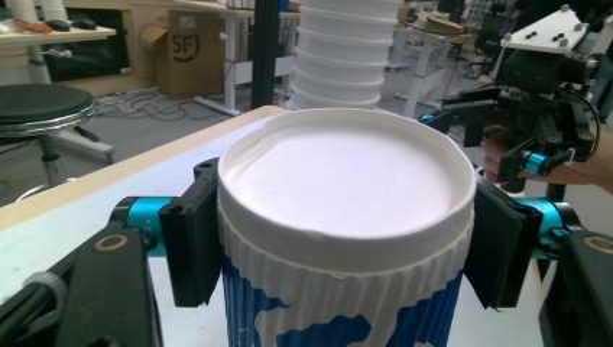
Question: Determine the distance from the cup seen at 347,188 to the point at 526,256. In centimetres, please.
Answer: ~4.6 cm.

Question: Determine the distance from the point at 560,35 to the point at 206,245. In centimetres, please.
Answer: ~31.4 cm.

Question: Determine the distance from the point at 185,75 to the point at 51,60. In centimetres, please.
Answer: ~84.0 cm.

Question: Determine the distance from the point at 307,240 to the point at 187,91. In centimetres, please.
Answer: ~273.2 cm.

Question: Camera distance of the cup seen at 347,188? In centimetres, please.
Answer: ~7.8 cm.

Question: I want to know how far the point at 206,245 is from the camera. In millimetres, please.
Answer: ~82 mm.

